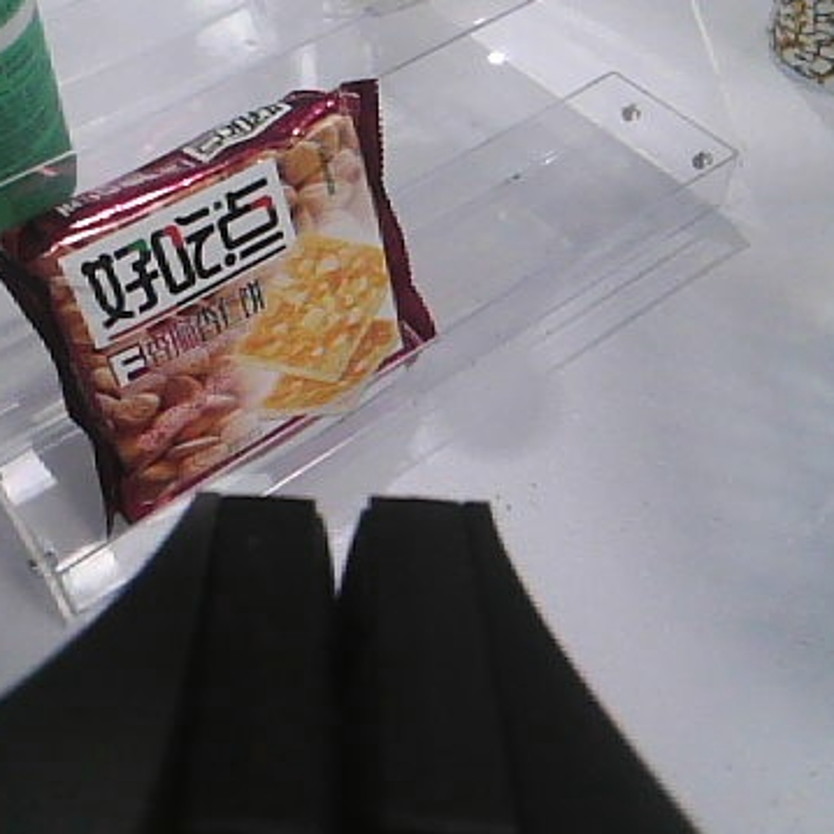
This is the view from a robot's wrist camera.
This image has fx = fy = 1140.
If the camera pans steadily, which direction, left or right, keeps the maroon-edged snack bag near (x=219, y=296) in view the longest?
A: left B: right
A: left
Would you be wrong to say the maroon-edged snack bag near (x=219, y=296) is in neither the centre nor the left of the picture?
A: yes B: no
A: yes
